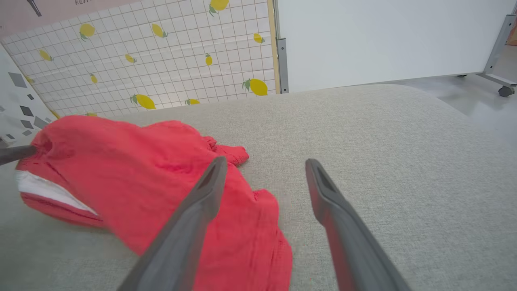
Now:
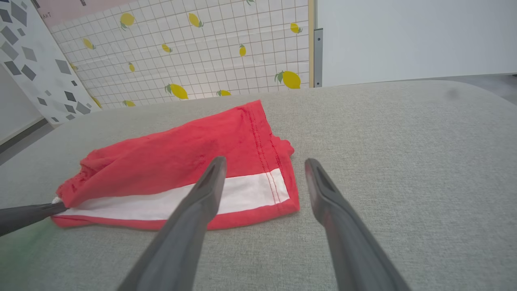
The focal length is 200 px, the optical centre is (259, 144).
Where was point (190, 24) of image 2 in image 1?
[154, 35]
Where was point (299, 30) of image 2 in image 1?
[262, 40]
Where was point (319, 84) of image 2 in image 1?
[286, 90]
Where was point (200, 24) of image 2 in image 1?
[164, 34]
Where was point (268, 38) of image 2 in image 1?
[233, 48]
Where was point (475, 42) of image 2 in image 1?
[421, 48]
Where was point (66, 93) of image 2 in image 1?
[22, 107]
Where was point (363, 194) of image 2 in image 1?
[305, 189]
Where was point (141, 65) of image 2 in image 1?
[104, 76]
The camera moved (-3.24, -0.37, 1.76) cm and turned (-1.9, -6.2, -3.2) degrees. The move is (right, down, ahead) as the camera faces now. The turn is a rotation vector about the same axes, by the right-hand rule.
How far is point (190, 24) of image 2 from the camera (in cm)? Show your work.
Match in image 1: (154, 35)
Lens distortion: small
With the camera's turn undone = (154, 35) rotated by (1.9, 6.2, 3.2) degrees = (185, 27)
Shift in x = 185 - 190 = -5 px, too small to triangulate
Depth ~ 82.9 cm
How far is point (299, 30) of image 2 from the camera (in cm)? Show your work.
Match in image 1: (262, 40)
Lens distortion: small
With the camera's turn undone = (262, 40) rotated by (1.9, 6.2, 3.2) degrees = (290, 31)
Shift in x = 290 - 299 = -9 px, too small to triangulate
Depth ~ 78.4 cm
